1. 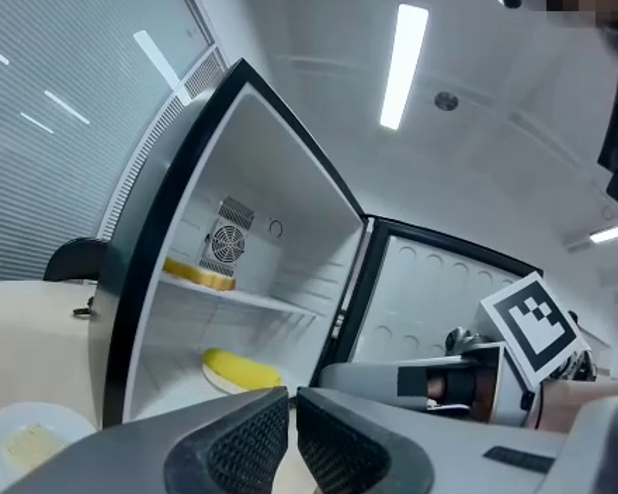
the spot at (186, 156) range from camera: 6.9 in
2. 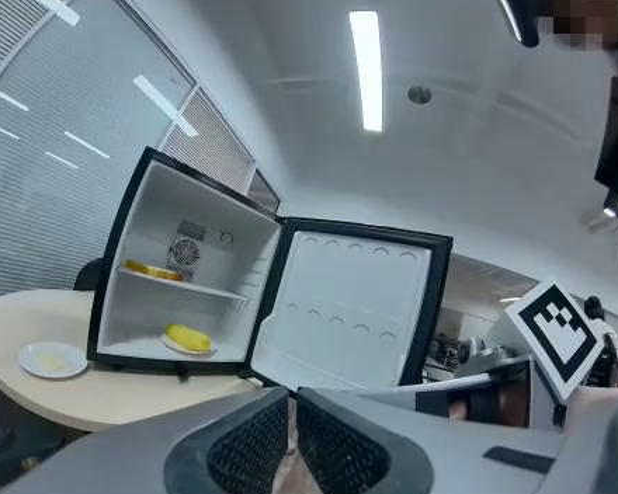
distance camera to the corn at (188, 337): 17.5 in
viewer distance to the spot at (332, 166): 134.1 in
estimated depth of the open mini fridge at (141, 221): 19.8 in
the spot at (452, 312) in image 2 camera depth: 123.4 in
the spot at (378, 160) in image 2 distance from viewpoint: 125.6 in
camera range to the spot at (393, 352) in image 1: 15.1 in
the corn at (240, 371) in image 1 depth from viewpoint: 12.4 in
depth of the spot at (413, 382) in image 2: 13.7 in
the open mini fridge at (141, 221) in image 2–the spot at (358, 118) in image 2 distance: 122.5 in
